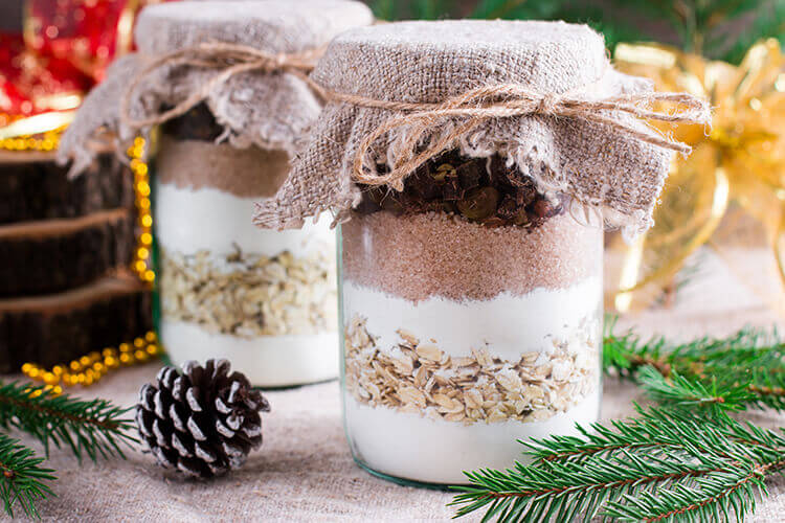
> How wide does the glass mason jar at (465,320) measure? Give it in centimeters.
9.6 centimeters.
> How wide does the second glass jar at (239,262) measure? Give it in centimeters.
8.2 centimeters.
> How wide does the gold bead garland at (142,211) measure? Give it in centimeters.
0.7 centimeters.
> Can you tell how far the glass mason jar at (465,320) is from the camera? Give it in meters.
0.501 meters.
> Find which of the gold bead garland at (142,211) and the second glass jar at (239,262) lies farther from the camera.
The gold bead garland.
